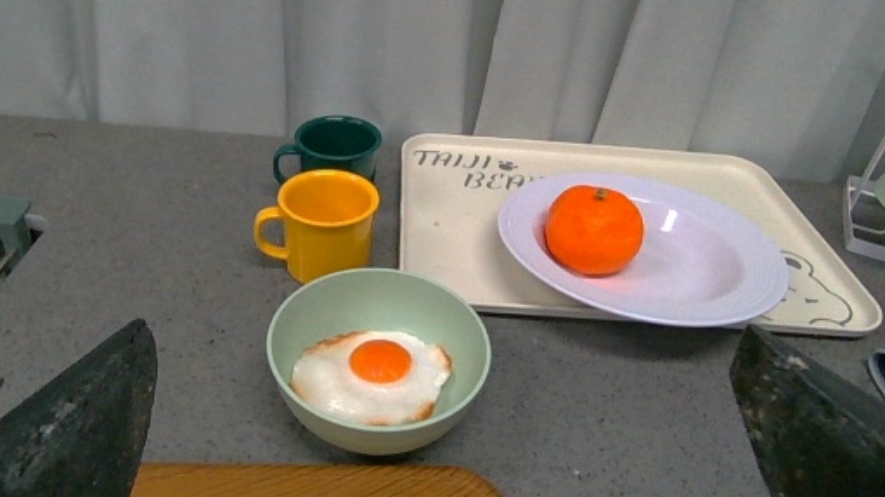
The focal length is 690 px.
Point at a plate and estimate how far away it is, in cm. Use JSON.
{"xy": [705, 271], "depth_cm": 58.1}
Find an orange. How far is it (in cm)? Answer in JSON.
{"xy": [593, 225], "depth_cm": 52.9}
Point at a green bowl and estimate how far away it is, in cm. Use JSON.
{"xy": [369, 296], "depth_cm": 46.9}
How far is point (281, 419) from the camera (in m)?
0.427
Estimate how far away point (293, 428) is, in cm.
42.2
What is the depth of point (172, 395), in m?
0.440
